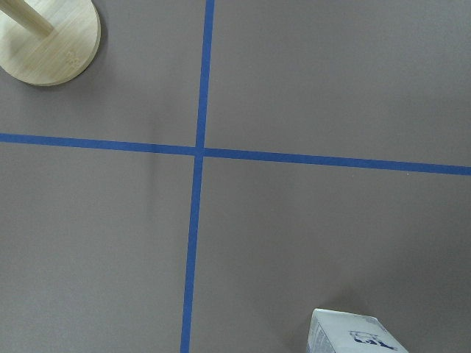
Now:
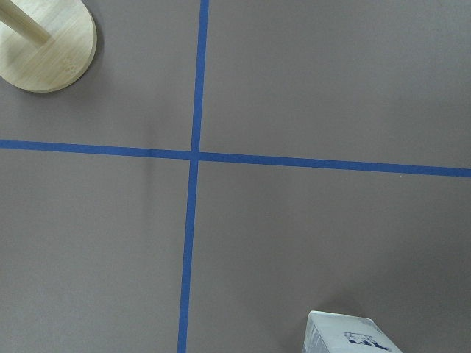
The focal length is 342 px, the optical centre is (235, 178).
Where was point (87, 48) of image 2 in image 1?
[91, 41]
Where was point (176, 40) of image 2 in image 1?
[181, 34]
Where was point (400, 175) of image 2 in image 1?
[407, 173]
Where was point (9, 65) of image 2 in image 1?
[11, 58]
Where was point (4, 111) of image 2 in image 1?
[6, 104]
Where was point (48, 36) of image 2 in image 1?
[52, 28]
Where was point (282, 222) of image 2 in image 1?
[287, 219]
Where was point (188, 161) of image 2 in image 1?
[192, 157]
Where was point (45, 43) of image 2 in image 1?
[49, 35]
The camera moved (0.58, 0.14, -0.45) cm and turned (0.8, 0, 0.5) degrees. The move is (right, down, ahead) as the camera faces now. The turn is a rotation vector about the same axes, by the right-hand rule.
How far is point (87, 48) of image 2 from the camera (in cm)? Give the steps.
Match in image 1: (91, 41)
Lens distortion: small
Without the rotation = (91, 41) rotated by (-0.8, 0, -0.5) degrees = (91, 48)
Disparity in x = 91 - 87 = 4 px, too small to triangulate
Estimated depth ~ 39.4 cm
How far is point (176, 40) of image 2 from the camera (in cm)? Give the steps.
Match in image 1: (181, 34)
Lens distortion: small
Without the rotation = (181, 34) rotated by (-0.8, 0, -0.5) degrees = (180, 40)
Disparity in x = 180 - 176 = 4 px, too small to triangulate
Estimated depth ~ 40.6 cm
